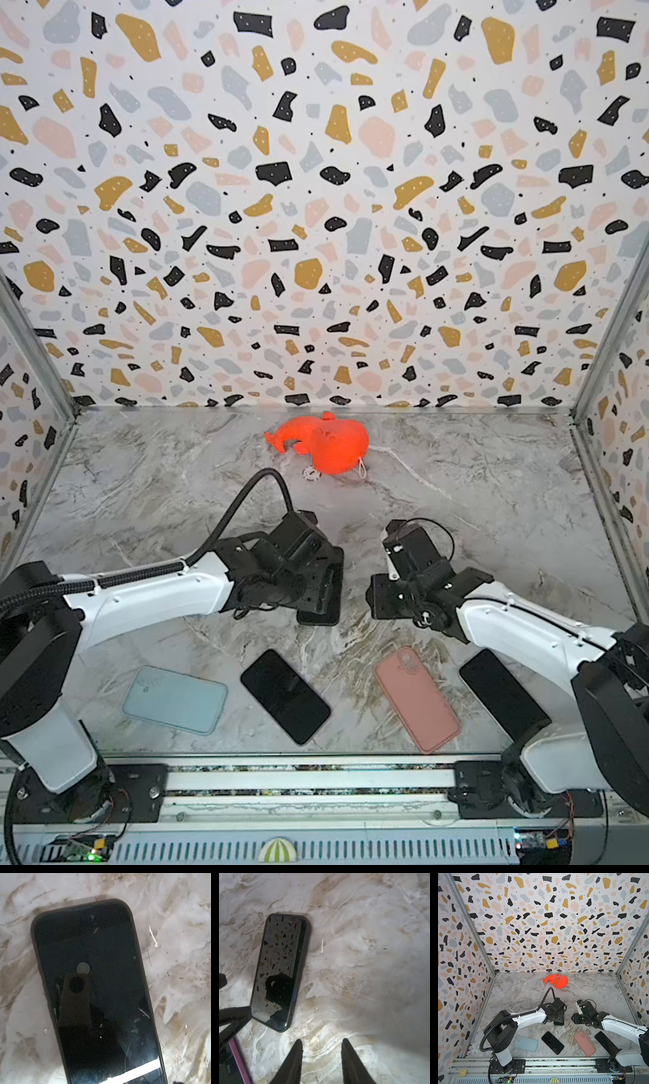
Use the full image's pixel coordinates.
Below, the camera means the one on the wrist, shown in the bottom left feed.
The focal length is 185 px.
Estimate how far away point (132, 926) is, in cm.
14.0
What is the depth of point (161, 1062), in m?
0.149
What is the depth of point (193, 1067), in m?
0.161
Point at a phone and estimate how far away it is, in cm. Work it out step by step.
Location: (97, 1002)
Edge pixels: (52, 1023), (150, 1000)
Span in pixels = √((150 − 52)² + (1023 − 1000)²) = 101 px
Real span ≈ 7.5 cm
Distance = focal length × real span ÷ span in pixels = 185 × 7.5 ÷ 101 = 13.7 cm
